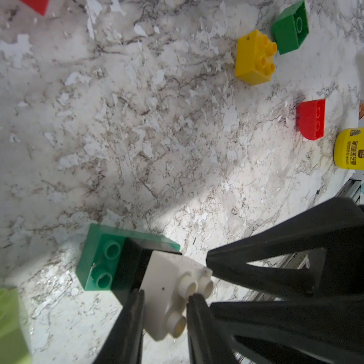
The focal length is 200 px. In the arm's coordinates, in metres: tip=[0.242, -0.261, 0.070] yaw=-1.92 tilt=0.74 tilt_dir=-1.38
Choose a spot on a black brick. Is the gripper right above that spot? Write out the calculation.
Black brick: pixel (131, 258)
Spot straight below the gripper: (163, 301)
Offset right in the picture ≈ -0.002 m
Offset up in the picture ≈ 0.011 m
Picture right, in the arm's axes = (cos(yaw), sin(yaw)) = (cos(-1.92), sin(-1.92)) = (-0.342, -0.940)
Picture up, in the arm's axes = (-sin(yaw), cos(yaw)) = (0.940, -0.342)
Move = offset right × picture right + offset up × picture up = -0.002 × (-0.342, -0.940) + 0.011 × (0.940, -0.342) = (0.011, -0.002) m
Target = tip + move = (0.242, -0.261) + (0.011, -0.002) = (0.253, -0.263) m
Distance to move = √(0.011² + (-0.002)²) = 0.011 m
Lined up (within 0.02 m)? 0.011 < 0.02, so yes
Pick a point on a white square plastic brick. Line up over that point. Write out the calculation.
White square plastic brick: pixel (166, 271)
Spot straight below the gripper: (163, 301)
Offset right in the picture ≈ 0.001 m
Offset up in the picture ≈ 0.014 m
Picture right, in the arm's axes = (cos(yaw), sin(yaw)) = (cos(-1.92), sin(-1.92)) = (-0.342, -0.940)
Picture up, in the arm's axes = (-sin(yaw), cos(yaw)) = (0.940, -0.342)
Move = offset right × picture right + offset up × picture up = 0.001 × (-0.342, -0.940) + 0.014 × (0.940, -0.342) = (0.013, -0.006) m
Target = tip + move = (0.242, -0.261) + (0.013, -0.006) = (0.255, -0.267) m
Distance to move = √(0.013² + (-0.006)²) = 0.014 m
Lined up before moving (within 0.02 m)? 0.014 < 0.02, so yes
